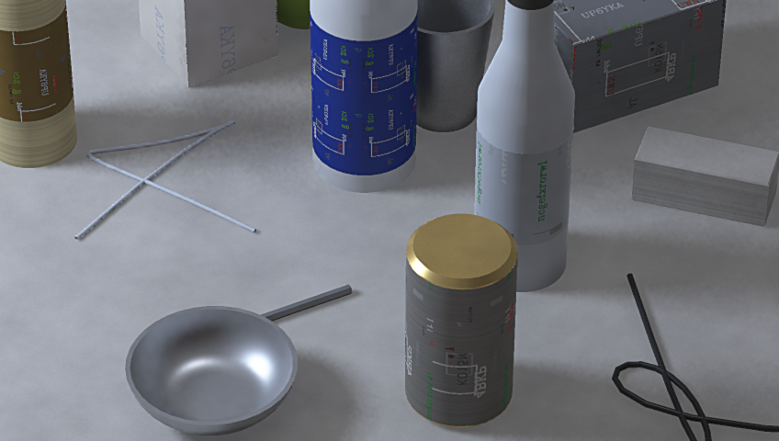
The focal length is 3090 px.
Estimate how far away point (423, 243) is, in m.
1.825
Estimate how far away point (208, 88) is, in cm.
213.1
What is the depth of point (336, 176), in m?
2.045
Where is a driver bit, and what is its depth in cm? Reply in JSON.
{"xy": [309, 303], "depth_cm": 195.9}
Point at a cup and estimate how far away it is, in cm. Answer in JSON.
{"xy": [451, 61], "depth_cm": 204.6}
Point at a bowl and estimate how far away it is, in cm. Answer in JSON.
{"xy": [211, 369], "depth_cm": 191.4}
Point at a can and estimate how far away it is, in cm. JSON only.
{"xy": [460, 320], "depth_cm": 181.8}
